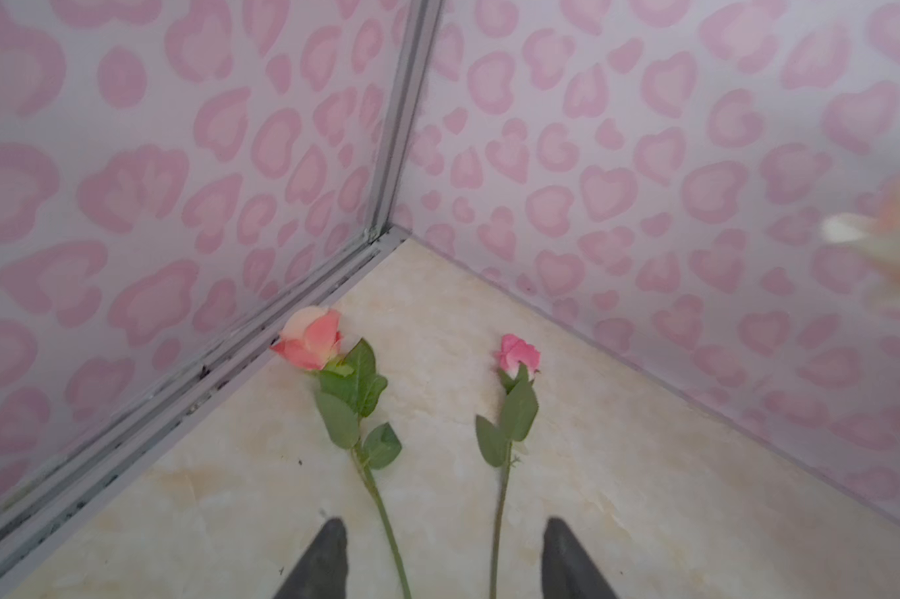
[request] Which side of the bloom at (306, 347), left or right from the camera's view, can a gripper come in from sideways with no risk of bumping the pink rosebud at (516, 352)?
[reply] left
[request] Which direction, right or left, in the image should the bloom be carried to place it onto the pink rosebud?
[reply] right
